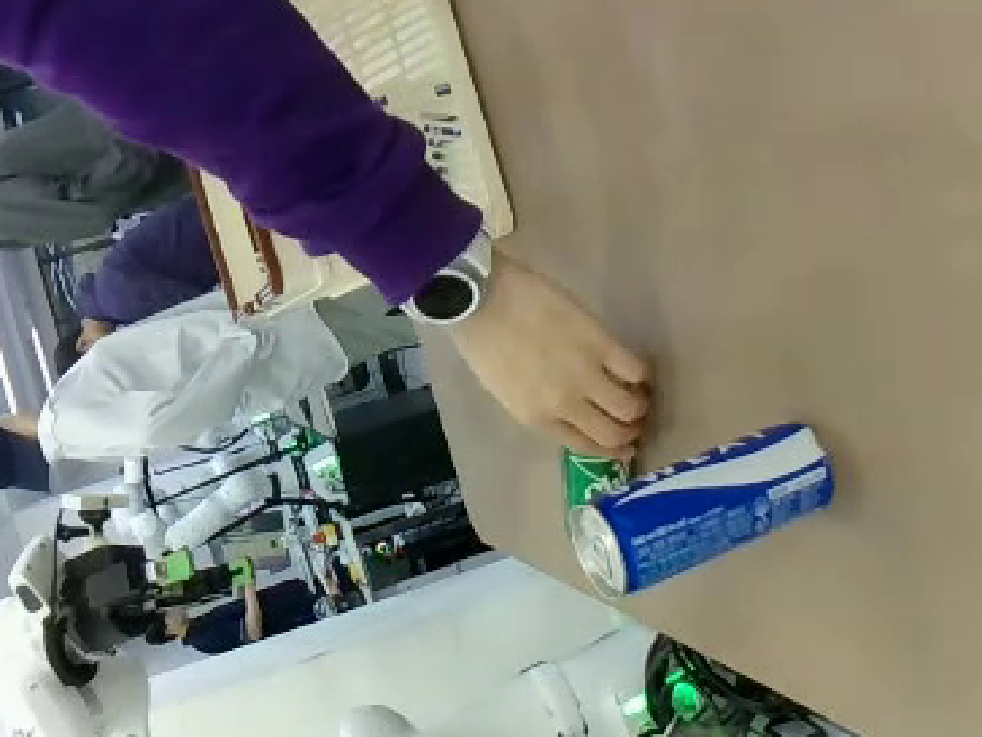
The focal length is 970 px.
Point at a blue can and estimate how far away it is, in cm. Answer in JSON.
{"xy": [700, 508], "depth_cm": 46.0}
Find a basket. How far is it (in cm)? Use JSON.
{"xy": [381, 14], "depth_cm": 70.7}
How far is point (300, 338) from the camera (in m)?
2.047
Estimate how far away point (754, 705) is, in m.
0.857
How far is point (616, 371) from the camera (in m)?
0.634
